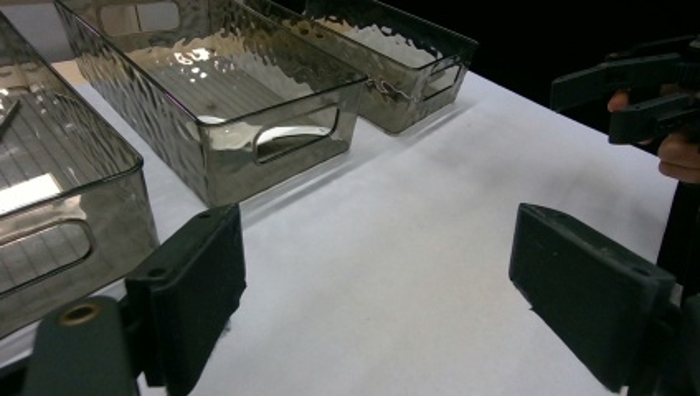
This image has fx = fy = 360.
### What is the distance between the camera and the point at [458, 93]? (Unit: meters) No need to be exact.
0.50

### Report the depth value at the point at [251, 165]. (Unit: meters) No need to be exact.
0.26

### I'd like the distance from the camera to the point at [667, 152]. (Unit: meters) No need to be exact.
0.27

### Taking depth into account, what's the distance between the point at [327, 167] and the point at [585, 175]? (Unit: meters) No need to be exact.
0.30

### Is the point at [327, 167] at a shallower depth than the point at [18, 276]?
no

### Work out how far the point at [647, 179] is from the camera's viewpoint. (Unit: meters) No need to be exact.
0.42

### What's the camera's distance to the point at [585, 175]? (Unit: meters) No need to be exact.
0.40

